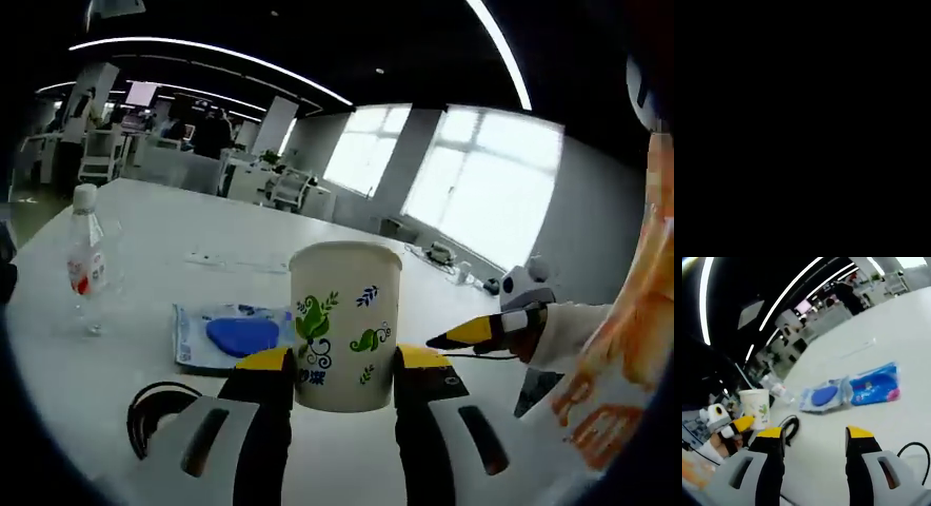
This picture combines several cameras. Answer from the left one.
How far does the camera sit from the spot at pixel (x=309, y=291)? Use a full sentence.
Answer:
The spot at pixel (x=309, y=291) lies at roughly 9.8 centimeters from the camera.
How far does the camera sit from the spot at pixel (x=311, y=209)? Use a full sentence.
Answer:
The spot at pixel (x=311, y=209) lies at roughly 348.5 centimeters from the camera.
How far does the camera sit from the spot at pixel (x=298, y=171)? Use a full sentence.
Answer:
The spot at pixel (x=298, y=171) lies at roughly 323.2 centimeters from the camera.
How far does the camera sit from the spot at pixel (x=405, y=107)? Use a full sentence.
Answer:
The spot at pixel (x=405, y=107) lies at roughly 307.9 centimeters from the camera.
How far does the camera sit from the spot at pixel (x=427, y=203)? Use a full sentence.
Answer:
The spot at pixel (x=427, y=203) lies at roughly 265.4 centimeters from the camera.
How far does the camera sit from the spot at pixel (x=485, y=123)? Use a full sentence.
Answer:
The spot at pixel (x=485, y=123) lies at roughly 202.2 centimeters from the camera.
